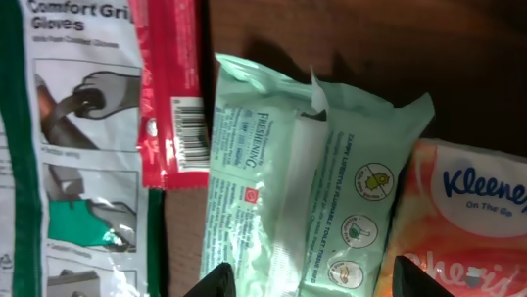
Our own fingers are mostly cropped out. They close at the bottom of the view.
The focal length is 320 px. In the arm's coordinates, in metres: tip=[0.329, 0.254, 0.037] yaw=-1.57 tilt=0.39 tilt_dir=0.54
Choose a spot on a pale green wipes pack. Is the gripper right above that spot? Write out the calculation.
Pale green wipes pack: at (304, 173)
Where the gripper would land: (318, 262)
Error right in the image ≈ -0.005 m
Error up in the image ≈ 0.033 m
Image right, in the arm's axes = (cos(yaw), sin(yaw)) = (cos(-1.57), sin(-1.57)) = (0.001, -1.000)
Image up, in the arm's axes = (-sin(yaw), cos(yaw)) = (1.000, 0.001)
Move = error right · image right + error up · image up = -0.005 · (0.001, -1.000) + 0.033 · (1.000, 0.001) = (0.033, 0.005) m
Goal = tip + move = (0.329, 0.254) + (0.033, 0.005) = (0.362, 0.259) m
Distance to move = √(0.033² + 0.005²) = 0.033 m
Lined up (within 0.02 m)? 0.033 ≥ 0.02, so no
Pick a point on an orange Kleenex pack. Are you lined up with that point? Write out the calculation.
Orange Kleenex pack: at (489, 218)
Where the gripper would land: (318, 262)
Error right in the image ≈ 0.054 m
Error up in the image ≈ 0.021 m
Image right, in the arm's axes = (cos(yaw), sin(yaw)) = (cos(-1.57), sin(-1.57)) = (0.001, -1.000)
Image up, in the arm's axes = (-sin(yaw), cos(yaw)) = (1.000, 0.001)
Move = error right · image right + error up · image up = 0.054 · (0.001, -1.000) + 0.021 · (1.000, 0.001) = (0.021, -0.054) m
Goal = tip + move = (0.329, 0.254) + (0.021, -0.054) = (0.350, 0.200) m
Distance to move = √(0.021² + (-0.054)²) = 0.058 m
Lined up (within 0.02 m)? 0.058 ≥ 0.02, so no
